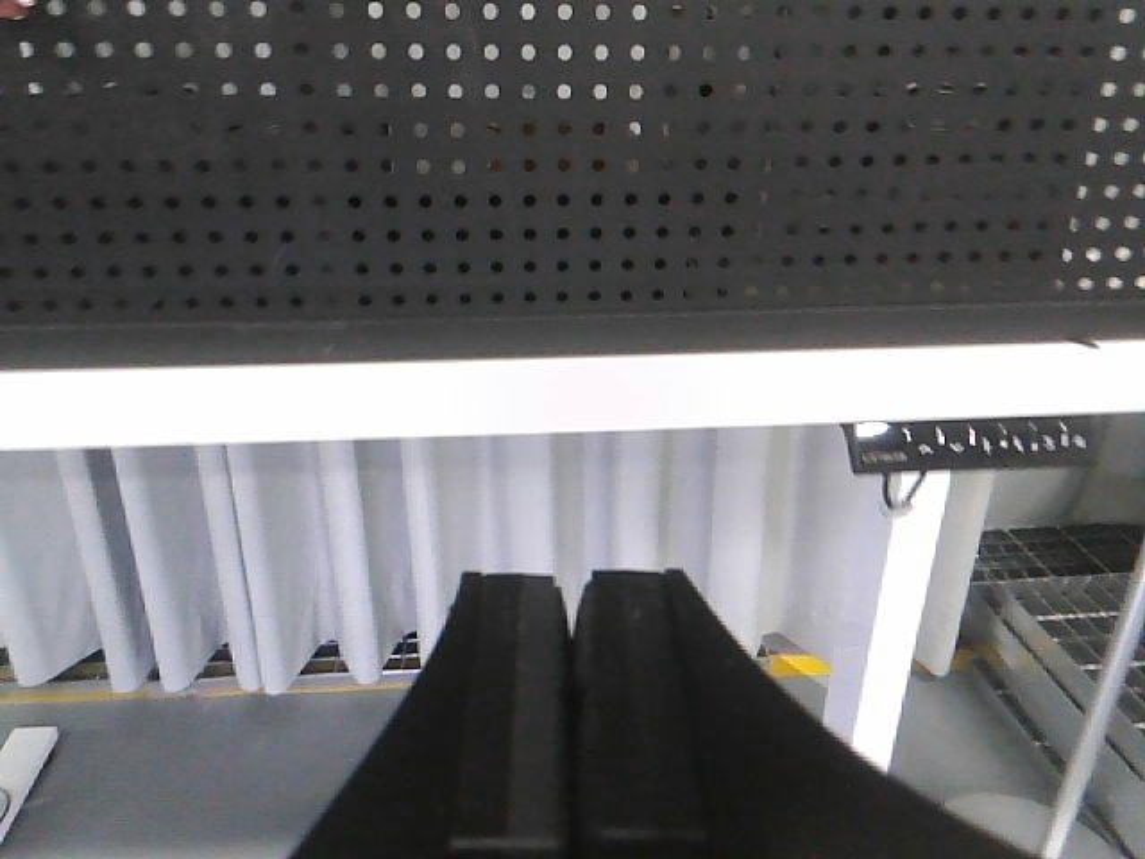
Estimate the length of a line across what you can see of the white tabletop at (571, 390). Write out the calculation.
True span: about 3.8 cm
Opposite edges: (571, 358), (573, 431)
Span in the image = sqrt((573 - 571)^2 + (431 - 358)^2) = 73 px
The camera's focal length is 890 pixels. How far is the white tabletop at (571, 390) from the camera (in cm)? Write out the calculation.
Depth = focal length * true span / span in the image = 890 * 3.8 / 73 = 46.3 cm
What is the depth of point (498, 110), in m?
0.404
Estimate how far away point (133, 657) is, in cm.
134.9
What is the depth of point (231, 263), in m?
0.422
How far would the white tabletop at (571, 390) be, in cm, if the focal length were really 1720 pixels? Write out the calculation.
Depth = focal length * true span / span in the image = 1720 * 3.8 / 73 = 89.5 cm
